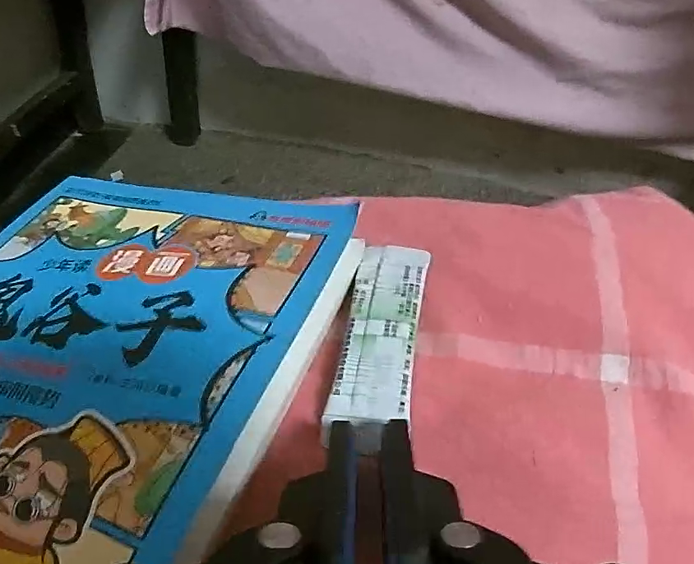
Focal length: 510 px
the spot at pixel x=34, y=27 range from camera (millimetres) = 827
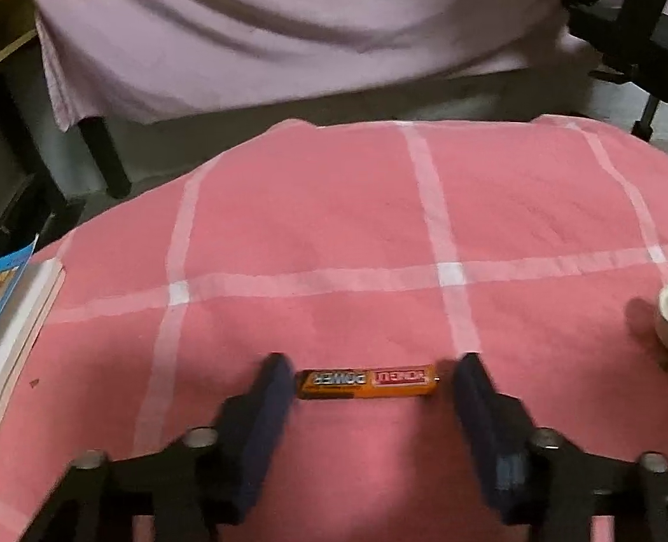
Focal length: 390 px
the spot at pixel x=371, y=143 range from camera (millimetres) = 177
